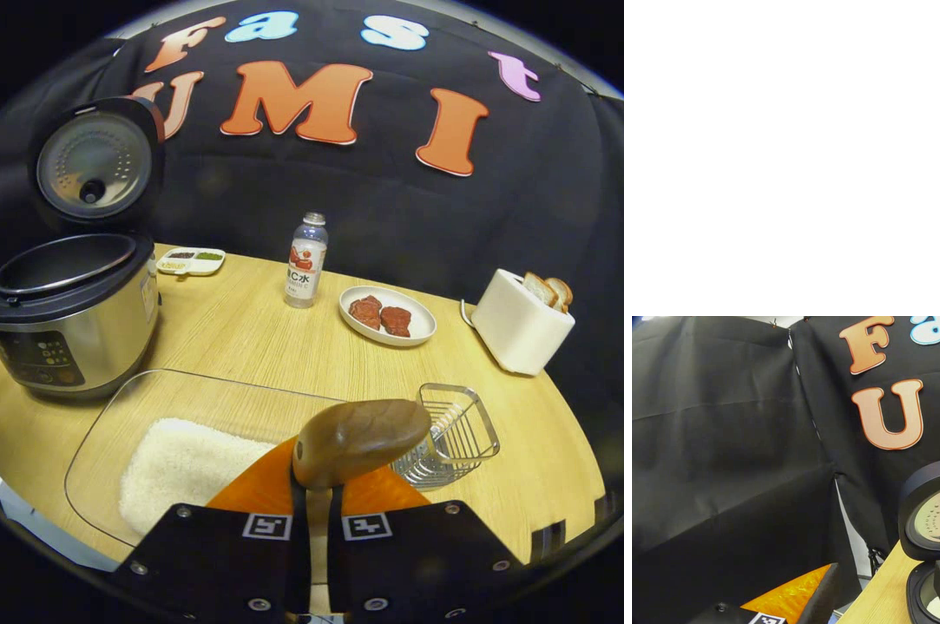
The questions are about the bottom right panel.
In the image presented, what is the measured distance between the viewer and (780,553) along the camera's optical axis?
33.56 inches

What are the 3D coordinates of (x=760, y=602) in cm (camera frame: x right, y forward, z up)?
(-2.3, 9.4, -7.6)

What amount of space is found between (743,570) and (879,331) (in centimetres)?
123.5

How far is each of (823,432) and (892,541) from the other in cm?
83.8

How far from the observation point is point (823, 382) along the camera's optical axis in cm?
102.5

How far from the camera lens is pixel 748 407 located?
2.800 ft

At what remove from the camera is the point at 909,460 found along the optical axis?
2.424ft

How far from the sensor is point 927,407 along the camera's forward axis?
0.612 meters

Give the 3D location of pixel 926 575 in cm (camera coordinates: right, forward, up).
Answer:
(24.8, 29.2, -24.0)

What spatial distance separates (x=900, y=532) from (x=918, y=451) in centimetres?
55.1

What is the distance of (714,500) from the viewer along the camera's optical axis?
27.20 inches

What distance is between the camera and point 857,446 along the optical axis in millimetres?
1031

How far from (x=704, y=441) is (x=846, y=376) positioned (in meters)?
0.706

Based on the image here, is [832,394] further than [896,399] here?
Yes

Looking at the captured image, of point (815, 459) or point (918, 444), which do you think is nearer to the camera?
point (918, 444)

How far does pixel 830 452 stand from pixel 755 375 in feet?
1.983

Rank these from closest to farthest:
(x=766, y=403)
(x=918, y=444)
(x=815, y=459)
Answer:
(x=918, y=444), (x=766, y=403), (x=815, y=459)

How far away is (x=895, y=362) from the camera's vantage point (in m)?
0.675

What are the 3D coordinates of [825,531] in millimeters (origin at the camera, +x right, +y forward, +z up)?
(198, 1085, -375)

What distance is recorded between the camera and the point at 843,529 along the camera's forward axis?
118.9cm

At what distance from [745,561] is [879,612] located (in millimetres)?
511

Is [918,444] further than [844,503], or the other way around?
[844,503]

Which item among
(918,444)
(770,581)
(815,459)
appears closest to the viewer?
(918,444)
